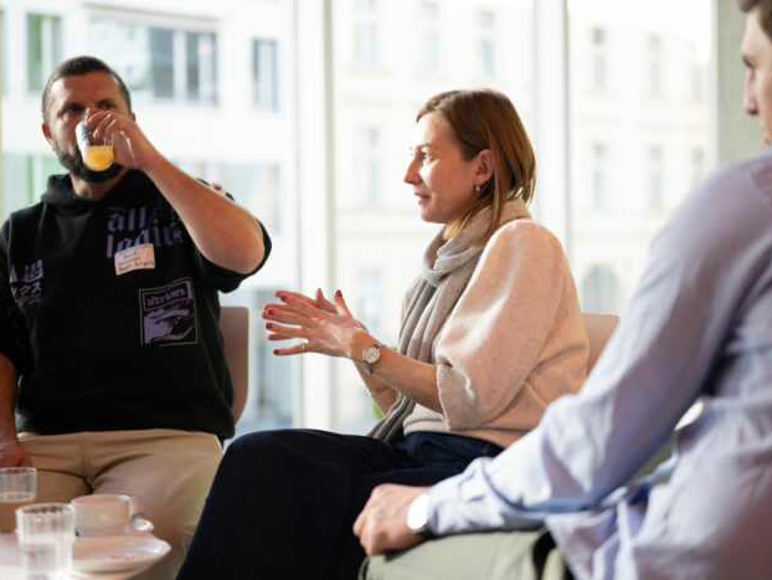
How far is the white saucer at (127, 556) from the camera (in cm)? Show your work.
Opposite edges: (71, 558), (171, 549)
Actual size ≈ 16.5 cm
Size in the image = sqrt((171 - 71)^2 + (558 - 549)^2) = 100 px
Focal length ≈ 940 px
Depth = focal length * actual size / size in the image = 940 * 16.5 / 100 = 155.1 cm
